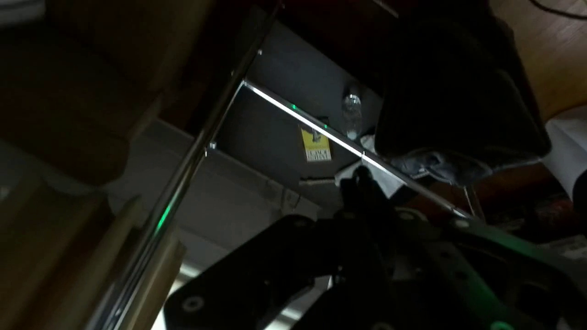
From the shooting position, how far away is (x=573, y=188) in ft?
4.622

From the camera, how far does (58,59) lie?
3.499ft

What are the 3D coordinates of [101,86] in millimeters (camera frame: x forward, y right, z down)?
(1106, -639, -261)

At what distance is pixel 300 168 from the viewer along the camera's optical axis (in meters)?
1.320

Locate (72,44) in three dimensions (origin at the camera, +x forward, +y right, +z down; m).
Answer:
(1.129, -0.749, -0.409)

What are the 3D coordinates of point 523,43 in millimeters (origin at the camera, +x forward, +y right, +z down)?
(1375, 926, -502)

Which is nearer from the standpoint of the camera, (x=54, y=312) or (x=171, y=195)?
(x=171, y=195)

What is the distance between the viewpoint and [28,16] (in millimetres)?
1032

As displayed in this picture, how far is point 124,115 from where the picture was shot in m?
1.106

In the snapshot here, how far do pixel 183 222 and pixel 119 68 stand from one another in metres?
0.672

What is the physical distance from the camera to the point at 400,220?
12.5 centimetres

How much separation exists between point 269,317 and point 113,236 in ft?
3.566

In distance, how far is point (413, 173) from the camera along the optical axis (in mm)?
914

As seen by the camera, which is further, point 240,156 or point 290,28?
point 240,156

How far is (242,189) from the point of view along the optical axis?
1.787m

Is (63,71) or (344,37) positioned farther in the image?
(344,37)

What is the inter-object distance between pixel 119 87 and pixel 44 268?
59.8 cm

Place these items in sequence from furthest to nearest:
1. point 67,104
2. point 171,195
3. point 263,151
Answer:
point 263,151 > point 67,104 > point 171,195

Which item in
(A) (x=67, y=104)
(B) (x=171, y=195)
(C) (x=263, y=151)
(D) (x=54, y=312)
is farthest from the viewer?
(C) (x=263, y=151)

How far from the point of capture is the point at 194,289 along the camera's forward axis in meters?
0.089

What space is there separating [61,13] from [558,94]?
195.9cm

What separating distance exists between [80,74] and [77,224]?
485 millimetres

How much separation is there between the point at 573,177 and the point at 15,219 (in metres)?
2.064
